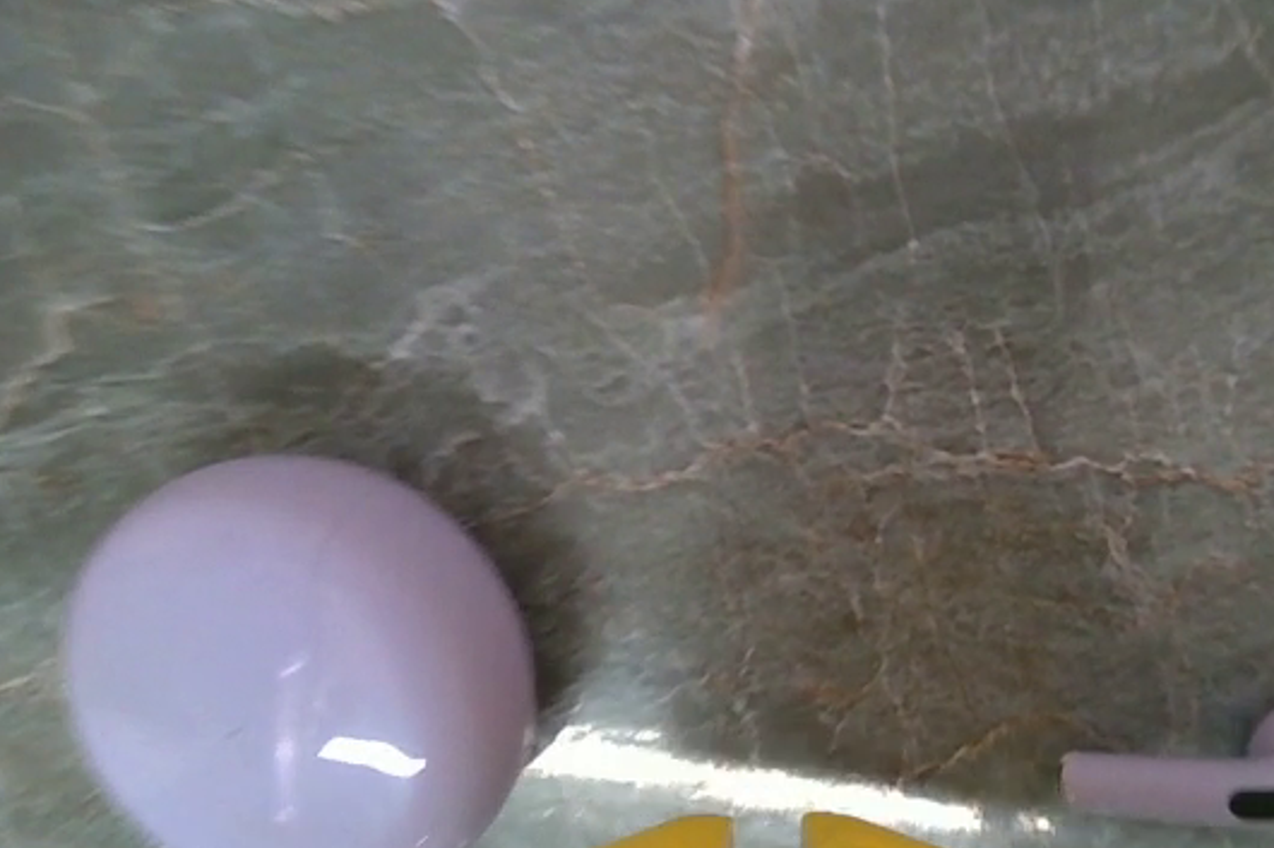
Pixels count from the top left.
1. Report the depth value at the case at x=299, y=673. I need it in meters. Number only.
0.089
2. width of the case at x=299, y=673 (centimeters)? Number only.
4.7
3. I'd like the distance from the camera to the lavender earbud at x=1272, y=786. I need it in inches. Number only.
3.3
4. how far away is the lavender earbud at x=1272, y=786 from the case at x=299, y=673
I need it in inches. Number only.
3.6
